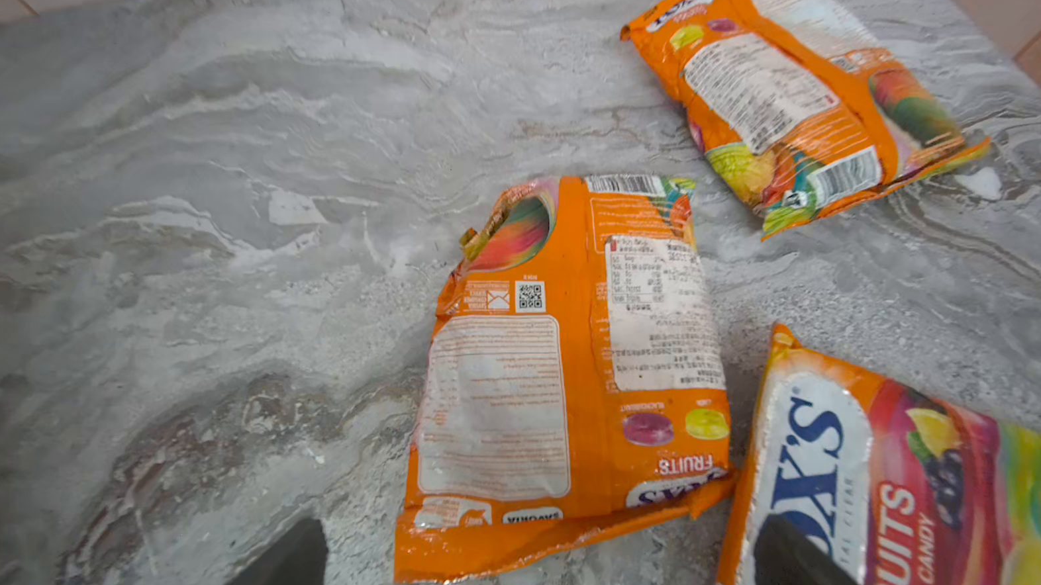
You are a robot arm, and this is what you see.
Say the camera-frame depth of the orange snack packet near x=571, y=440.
159 mm.
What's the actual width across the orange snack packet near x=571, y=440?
116 mm.
